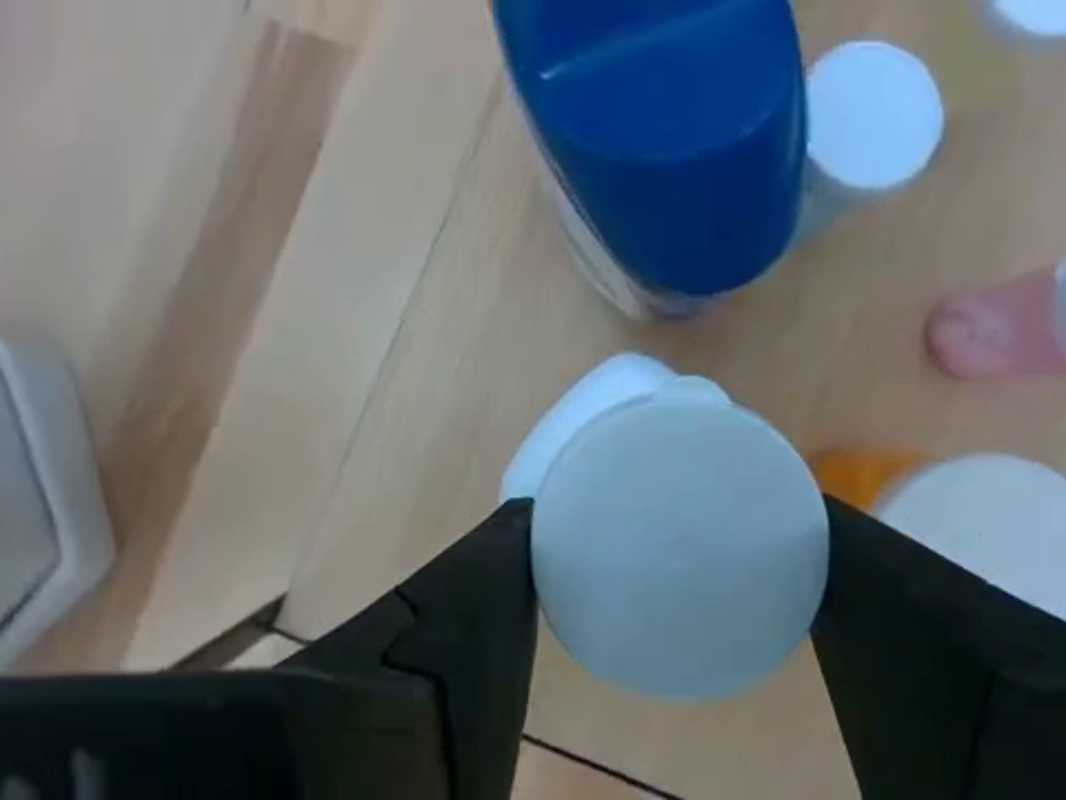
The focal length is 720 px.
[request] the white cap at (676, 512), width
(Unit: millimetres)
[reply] Close to 40 millimetres.
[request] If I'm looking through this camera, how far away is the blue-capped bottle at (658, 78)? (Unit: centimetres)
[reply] That's 9.8 centimetres.
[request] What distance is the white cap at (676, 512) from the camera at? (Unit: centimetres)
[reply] About 9.4 centimetres from the camera.
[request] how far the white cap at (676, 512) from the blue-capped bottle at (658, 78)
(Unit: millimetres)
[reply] I'd say 59 millimetres.
